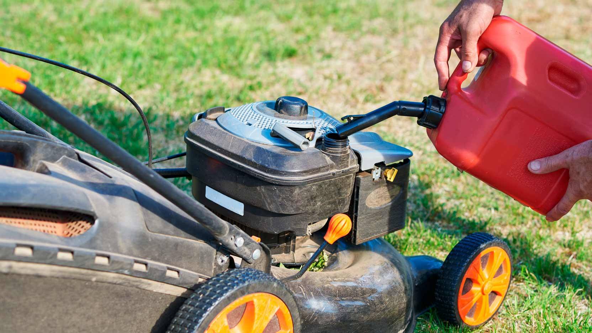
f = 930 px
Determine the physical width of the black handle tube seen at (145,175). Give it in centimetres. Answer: 2.0cm
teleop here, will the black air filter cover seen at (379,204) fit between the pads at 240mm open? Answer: Yes
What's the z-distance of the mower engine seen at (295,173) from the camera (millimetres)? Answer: 1480mm
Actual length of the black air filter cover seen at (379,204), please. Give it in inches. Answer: 6.8in
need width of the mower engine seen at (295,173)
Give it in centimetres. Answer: 36.9cm
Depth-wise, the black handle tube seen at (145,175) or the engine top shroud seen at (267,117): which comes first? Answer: The black handle tube
